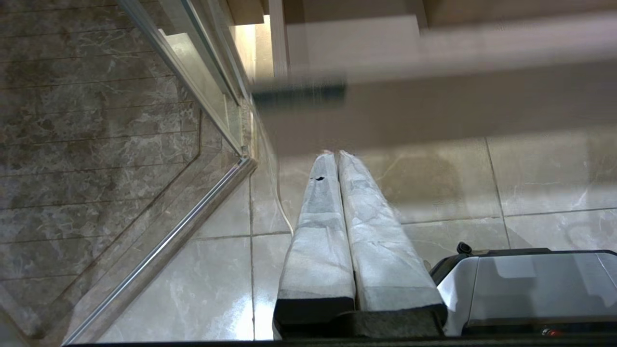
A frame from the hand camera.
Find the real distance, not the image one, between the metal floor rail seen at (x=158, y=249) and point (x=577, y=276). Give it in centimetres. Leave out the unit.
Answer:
74.3
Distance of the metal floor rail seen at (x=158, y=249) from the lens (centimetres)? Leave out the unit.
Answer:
66.7
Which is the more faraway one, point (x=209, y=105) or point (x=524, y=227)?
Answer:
point (x=524, y=227)
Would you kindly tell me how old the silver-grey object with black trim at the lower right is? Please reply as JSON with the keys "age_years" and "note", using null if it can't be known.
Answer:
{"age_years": null, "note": "The age of this object can't be told from the photo."}
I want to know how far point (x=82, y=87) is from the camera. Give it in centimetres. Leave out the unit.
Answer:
79.3
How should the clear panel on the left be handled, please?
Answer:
Gently, without knocking the glass
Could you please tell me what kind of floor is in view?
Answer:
Shiny beige tiles
